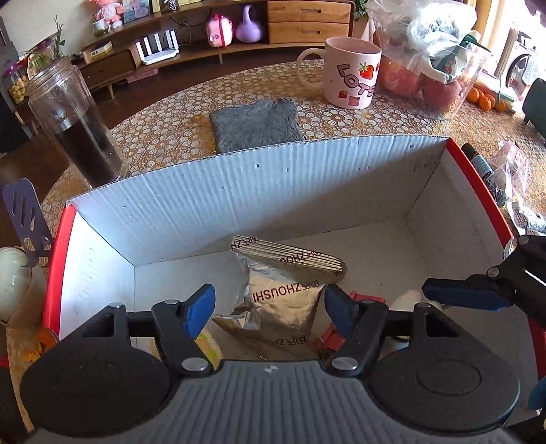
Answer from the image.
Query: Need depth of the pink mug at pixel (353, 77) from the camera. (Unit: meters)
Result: around 0.290 meters
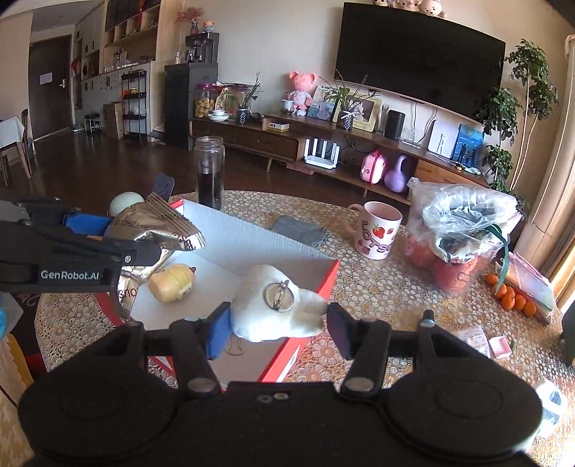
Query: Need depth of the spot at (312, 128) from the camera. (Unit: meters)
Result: around 1.887 meters
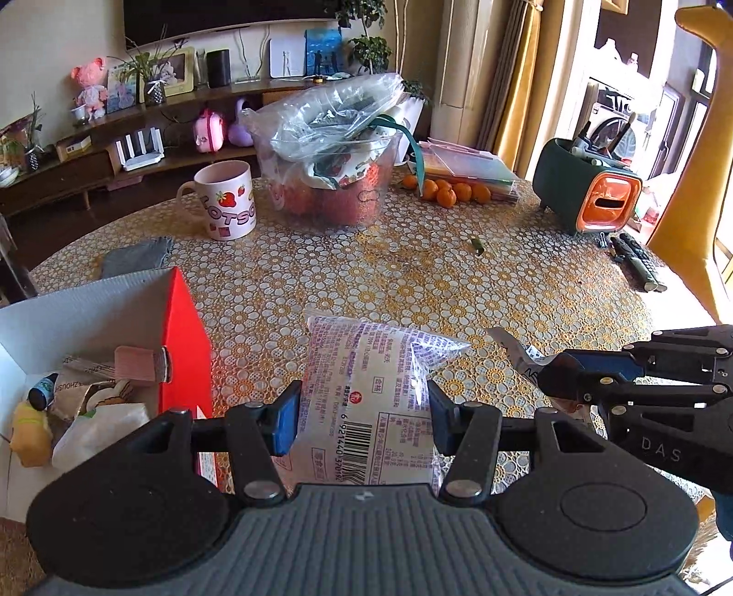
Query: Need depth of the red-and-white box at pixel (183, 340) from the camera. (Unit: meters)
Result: around 0.240 meters
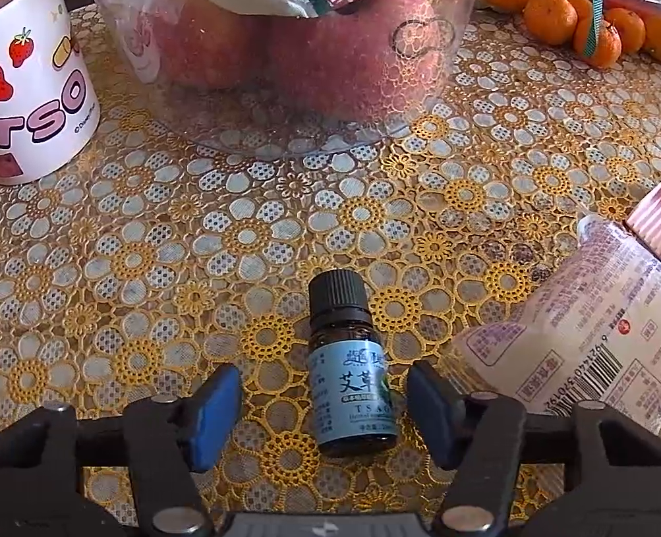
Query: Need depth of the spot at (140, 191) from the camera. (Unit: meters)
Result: around 0.216 meters
